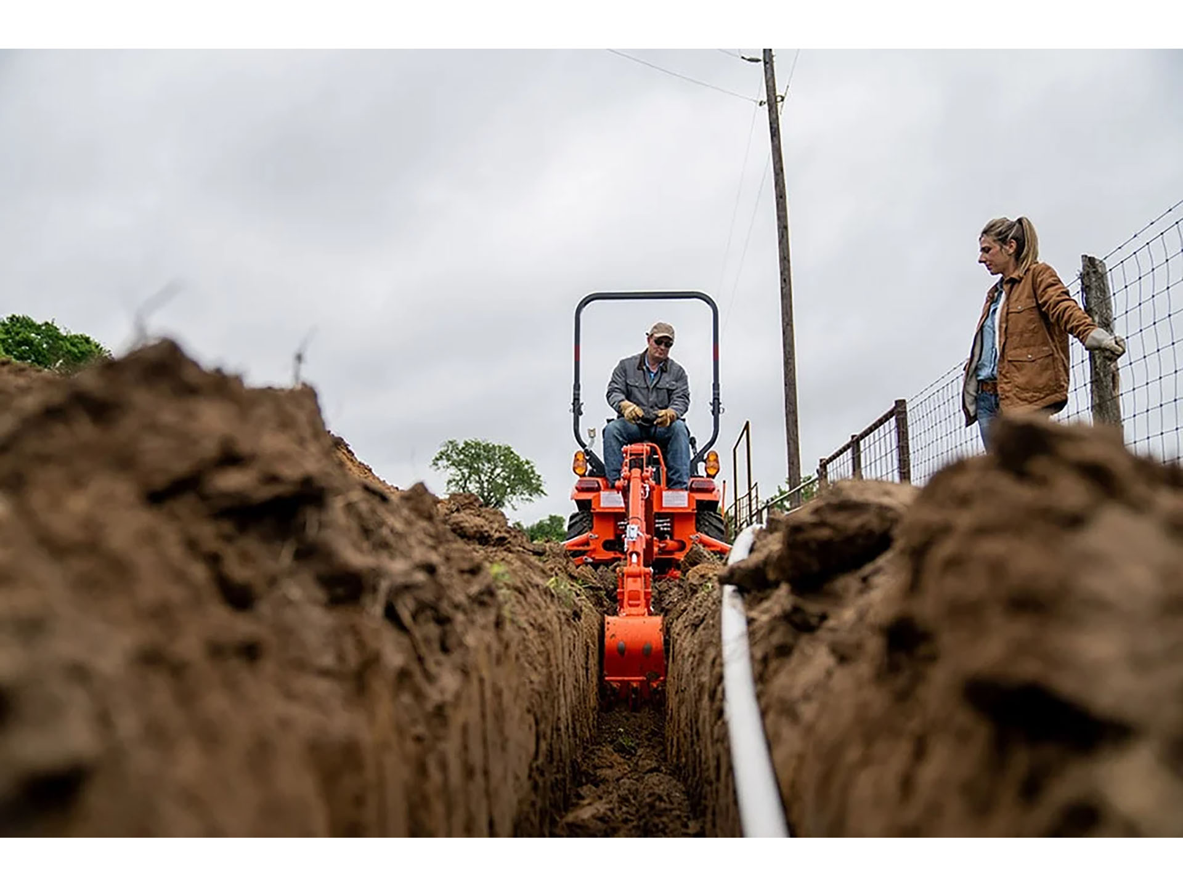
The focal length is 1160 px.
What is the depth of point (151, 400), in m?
2.62
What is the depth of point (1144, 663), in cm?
222.8
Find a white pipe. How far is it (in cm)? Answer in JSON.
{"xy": [748, 718], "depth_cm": 304.7}
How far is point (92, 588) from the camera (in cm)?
233.9
